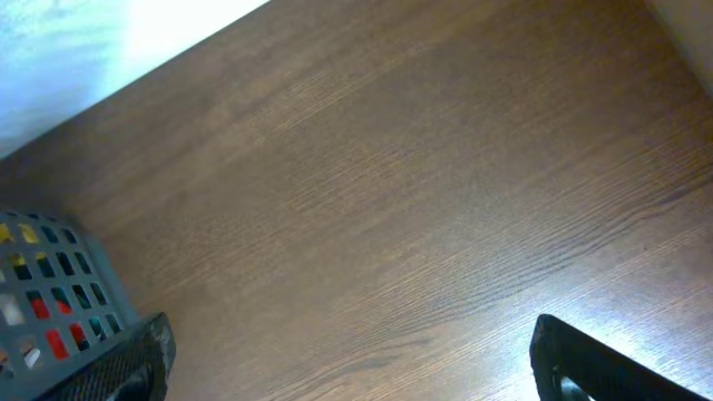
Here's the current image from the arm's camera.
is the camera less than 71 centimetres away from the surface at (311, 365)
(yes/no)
Yes.
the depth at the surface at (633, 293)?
About 35.6 centimetres.
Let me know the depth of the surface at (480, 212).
About 37.7 centimetres.
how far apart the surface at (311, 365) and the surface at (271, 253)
About 12.7 centimetres.
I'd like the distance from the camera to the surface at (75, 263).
About 36.9 centimetres.
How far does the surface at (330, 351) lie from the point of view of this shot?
About 38.1 centimetres.
